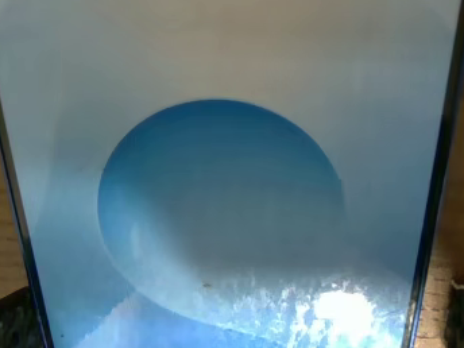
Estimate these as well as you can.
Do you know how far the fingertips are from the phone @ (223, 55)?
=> 5.7 centimeters
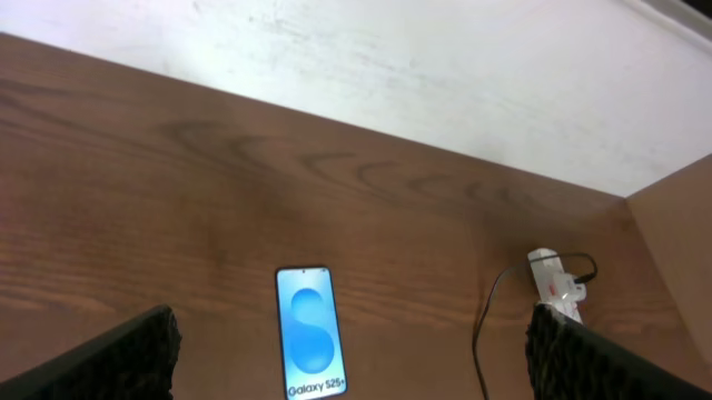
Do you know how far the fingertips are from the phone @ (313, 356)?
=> 37.6 centimeters
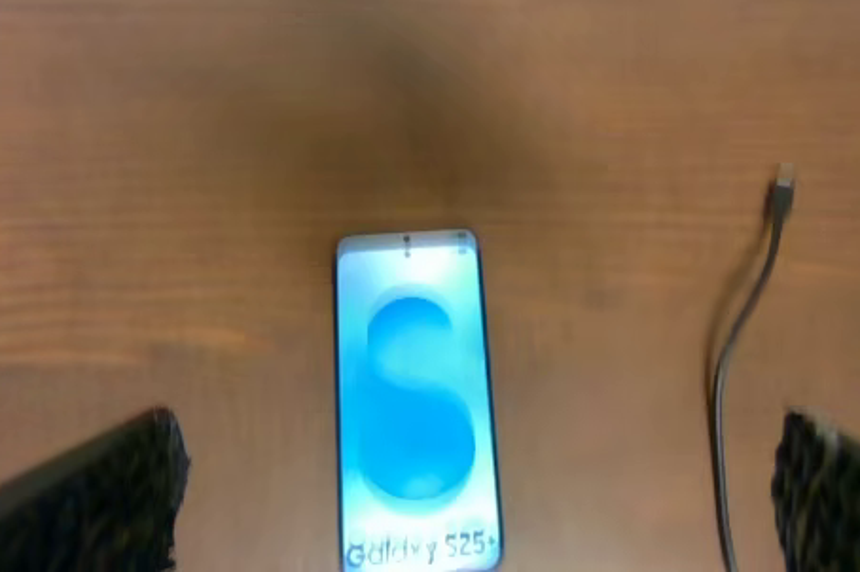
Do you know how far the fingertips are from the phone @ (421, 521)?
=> 21.4 centimeters
